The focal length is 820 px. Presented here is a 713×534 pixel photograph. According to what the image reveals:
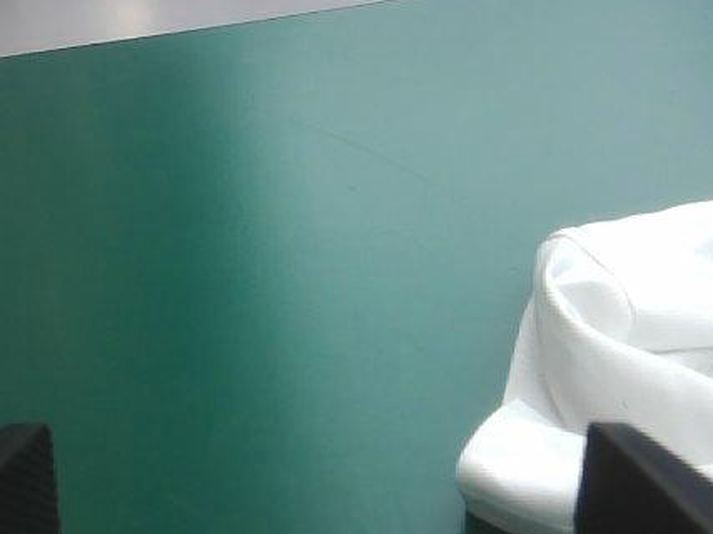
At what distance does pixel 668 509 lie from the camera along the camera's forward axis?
9.5cm

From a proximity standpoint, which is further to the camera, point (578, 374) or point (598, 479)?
point (578, 374)

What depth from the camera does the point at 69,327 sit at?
0.37m

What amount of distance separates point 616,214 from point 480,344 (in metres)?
0.12

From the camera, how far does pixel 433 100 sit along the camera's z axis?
0.53 m

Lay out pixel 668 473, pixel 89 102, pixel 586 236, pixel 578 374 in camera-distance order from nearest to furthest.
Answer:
pixel 668 473, pixel 578 374, pixel 586 236, pixel 89 102

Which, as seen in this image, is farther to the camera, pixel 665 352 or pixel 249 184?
pixel 249 184

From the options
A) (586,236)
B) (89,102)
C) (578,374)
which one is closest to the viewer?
(578,374)

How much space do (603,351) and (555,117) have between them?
24.9 centimetres

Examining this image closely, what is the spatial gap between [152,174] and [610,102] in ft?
0.91

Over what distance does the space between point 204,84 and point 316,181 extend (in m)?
0.17

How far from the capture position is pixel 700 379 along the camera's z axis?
263mm

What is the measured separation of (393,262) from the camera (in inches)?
15.34

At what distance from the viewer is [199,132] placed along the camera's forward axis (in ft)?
1.72

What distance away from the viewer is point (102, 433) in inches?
12.35

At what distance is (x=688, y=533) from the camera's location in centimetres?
9.1

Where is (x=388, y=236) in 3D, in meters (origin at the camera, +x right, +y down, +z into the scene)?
(0.016, -0.015, 0.409)

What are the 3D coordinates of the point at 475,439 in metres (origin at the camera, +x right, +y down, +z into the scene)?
(0.037, 0.054, 0.263)

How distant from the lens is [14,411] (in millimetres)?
327

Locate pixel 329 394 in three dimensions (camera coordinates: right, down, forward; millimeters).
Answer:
(-10, 50, 322)

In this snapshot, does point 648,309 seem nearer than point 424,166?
Yes

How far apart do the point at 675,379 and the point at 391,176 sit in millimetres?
224

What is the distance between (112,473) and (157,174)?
22.8cm
